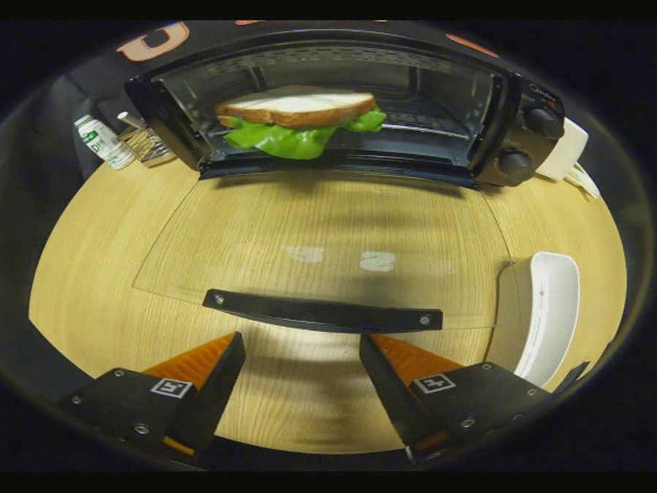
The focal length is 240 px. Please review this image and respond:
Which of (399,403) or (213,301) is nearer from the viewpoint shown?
(399,403)

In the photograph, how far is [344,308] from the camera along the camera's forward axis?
0.148 metres

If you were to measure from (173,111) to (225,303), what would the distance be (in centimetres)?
21.1

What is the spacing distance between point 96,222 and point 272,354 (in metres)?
0.414

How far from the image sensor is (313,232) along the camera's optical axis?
0.212 m

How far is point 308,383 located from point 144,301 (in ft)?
0.618

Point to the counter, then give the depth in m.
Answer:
[102,275], 0.215 m

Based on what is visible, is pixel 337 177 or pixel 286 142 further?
pixel 337 177

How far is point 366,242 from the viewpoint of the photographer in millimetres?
203

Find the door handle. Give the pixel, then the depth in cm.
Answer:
(322, 312), 14.8 cm

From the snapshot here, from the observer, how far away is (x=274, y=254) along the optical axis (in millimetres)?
205

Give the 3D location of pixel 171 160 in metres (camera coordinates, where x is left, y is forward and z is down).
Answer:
(0.267, 0.333, -0.179)

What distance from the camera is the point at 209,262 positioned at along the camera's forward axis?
0.679 feet

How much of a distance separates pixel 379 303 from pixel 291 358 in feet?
0.264

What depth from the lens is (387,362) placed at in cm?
10.5

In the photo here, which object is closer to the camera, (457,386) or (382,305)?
(457,386)

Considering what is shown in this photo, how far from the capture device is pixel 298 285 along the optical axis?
0.189 m

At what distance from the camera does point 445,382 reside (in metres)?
0.072

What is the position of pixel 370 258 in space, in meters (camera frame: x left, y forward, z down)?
(-0.035, 0.195, 0.011)
